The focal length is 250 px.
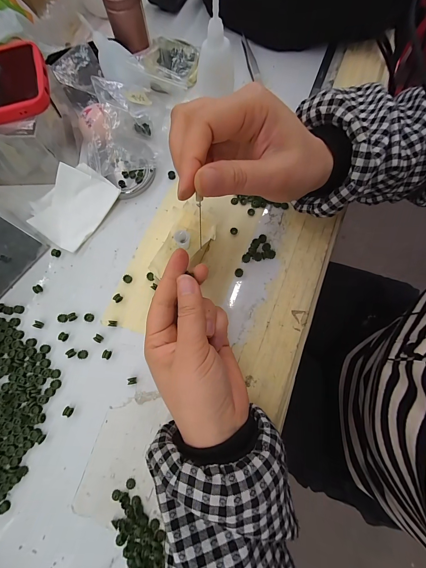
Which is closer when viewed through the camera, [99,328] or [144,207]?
[99,328]

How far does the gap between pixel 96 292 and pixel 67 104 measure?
228 mm

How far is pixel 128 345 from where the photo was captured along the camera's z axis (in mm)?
249

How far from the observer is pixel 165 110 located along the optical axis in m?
0.320

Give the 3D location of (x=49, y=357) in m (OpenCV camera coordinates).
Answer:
(-0.166, 0.075, 0.245)

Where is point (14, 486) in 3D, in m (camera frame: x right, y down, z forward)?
(-0.180, 0.183, 0.217)

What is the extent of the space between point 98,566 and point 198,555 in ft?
0.427

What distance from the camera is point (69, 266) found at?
270 millimetres

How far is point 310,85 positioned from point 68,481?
1.727 feet

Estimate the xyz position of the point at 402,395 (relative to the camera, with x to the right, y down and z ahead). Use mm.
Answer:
(160, 95, 216)

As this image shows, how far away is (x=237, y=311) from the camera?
0.841 feet

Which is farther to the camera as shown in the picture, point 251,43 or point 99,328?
point 251,43

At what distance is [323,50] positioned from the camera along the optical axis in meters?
0.338

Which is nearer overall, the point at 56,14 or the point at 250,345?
the point at 250,345

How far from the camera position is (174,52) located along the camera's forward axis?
324 mm

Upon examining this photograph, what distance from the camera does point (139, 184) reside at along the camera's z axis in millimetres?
294

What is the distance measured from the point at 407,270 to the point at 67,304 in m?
1.260

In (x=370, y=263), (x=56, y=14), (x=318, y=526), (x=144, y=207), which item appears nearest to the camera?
(x=144, y=207)

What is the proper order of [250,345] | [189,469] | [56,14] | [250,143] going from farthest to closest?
[56,14] → [250,345] → [250,143] → [189,469]

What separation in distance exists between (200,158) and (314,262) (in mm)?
176

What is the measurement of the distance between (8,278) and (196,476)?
0.896 feet

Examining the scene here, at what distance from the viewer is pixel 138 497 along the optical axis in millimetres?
215

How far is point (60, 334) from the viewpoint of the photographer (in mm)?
246
